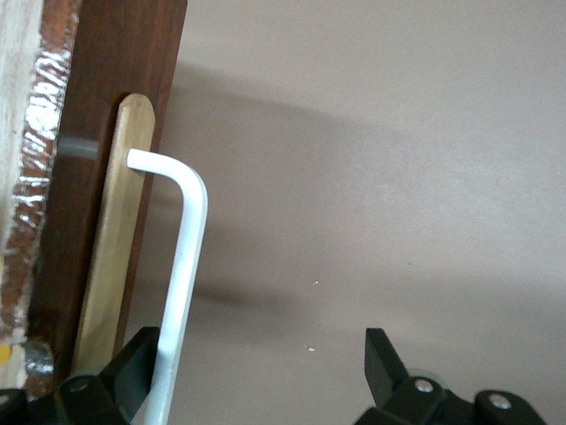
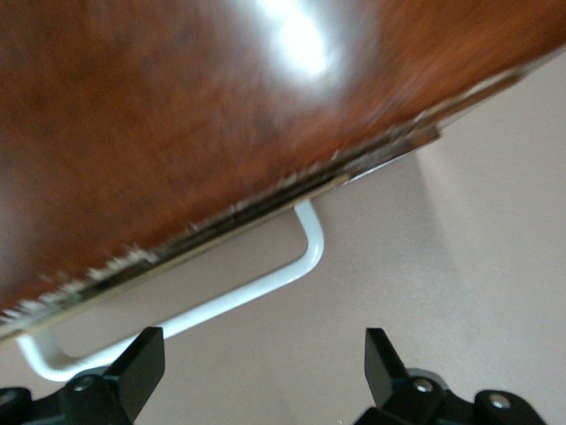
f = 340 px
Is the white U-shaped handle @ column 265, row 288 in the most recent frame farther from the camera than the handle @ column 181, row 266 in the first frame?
Yes
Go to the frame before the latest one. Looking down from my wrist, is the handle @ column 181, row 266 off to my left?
Yes
